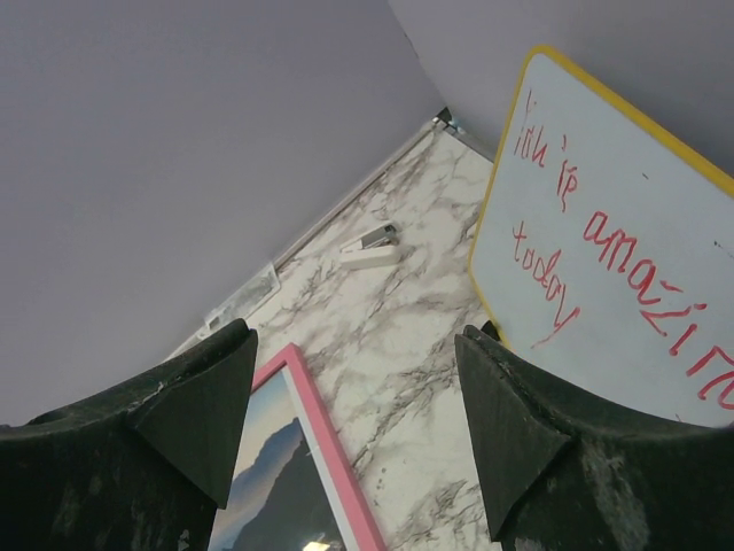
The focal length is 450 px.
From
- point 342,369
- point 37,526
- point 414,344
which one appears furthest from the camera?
point 342,369

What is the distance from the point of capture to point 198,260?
795 mm

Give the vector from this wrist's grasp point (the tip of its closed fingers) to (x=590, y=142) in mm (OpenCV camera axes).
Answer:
(163, -117, 170)

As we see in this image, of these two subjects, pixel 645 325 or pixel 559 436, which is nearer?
pixel 559 436

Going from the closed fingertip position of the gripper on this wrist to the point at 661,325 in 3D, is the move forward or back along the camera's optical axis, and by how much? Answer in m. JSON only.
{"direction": "forward", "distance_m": 0.135}

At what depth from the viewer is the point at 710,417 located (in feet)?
0.86

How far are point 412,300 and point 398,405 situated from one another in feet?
0.49

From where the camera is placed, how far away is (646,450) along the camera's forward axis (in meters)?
0.04

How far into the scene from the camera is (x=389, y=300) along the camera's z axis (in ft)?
2.14

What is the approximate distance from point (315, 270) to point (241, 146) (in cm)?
23.3

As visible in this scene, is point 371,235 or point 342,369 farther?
point 371,235

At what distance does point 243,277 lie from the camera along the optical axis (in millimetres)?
855

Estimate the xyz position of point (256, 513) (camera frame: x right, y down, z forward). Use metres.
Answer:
(-0.151, 0.310, 0.590)

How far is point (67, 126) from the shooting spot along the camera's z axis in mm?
592

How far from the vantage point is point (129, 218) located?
70.0 centimetres

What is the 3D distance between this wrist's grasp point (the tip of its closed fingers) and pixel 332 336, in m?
0.53

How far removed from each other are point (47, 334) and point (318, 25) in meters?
0.67

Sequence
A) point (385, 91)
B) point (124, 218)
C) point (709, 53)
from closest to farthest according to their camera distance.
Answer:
point (709, 53)
point (124, 218)
point (385, 91)

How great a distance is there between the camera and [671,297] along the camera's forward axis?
27.3cm

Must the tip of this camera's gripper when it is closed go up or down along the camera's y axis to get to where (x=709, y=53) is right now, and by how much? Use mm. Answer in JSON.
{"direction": "up", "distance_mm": 159}

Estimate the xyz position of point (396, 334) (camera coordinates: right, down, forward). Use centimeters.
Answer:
(3.5, 7.6, 61.4)

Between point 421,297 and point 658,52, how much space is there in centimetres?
38.7

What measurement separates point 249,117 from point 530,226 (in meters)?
0.47

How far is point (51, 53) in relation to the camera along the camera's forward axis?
21.24 inches

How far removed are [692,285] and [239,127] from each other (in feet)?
2.06

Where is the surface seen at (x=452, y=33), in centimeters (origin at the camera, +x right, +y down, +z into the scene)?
(10.4, -31.2, 56.8)
